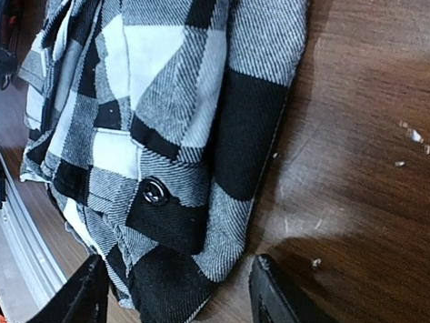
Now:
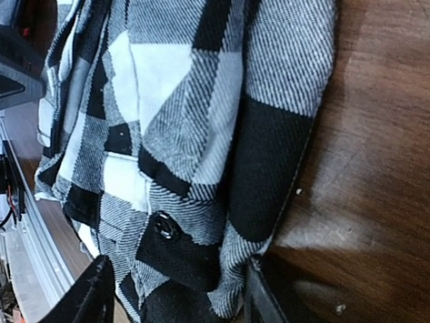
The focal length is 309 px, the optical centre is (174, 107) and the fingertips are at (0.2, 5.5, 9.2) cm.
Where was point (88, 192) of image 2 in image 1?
[77, 168]
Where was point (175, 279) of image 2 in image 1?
[163, 244]
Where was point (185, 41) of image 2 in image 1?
[175, 23]
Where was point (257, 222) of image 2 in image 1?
[242, 180]
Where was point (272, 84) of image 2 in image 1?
[253, 58]
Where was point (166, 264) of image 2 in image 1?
[155, 229]
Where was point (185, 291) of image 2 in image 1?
[172, 256]
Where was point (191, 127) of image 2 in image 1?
[181, 94]
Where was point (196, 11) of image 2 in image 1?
out of view
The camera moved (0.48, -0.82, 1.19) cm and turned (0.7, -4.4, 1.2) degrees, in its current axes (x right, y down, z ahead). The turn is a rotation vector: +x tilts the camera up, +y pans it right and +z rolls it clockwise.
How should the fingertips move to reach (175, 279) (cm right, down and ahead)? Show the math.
Same point in image 1: (163, 244)
Lens distortion: too large to triangulate
Depth ≈ 10.1 cm
Right of the camera ≈ 0.1 cm
Down from the camera ≈ 6.3 cm
Offset = (right, down, depth) - fingertips = (0.1, 6.3, 10.1) - (0.2, 5.5, 9.2) = (-0.1, 0.8, 0.9) cm
Would closing now pinch that exact spot? maybe
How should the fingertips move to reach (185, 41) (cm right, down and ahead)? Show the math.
Same point in image 1: (175, 23)
Lens distortion: too large to triangulate
Depth ≈ 10.2 cm
Right of the camera = (x - centre x) × depth / focal length = (185 - 174) × 10.2 / 309 = 0.4 cm
Down from the camera = (y - centre y) × depth / focal length = (41 - 107) × 10.2 / 309 = -2.2 cm
Offset = (right, down, depth) - fingertips = (0.4, -2.2, 10.2) - (0.2, 5.5, 9.2) = (0.2, -7.7, 1.0) cm
Would closing now pinch that exact spot? no
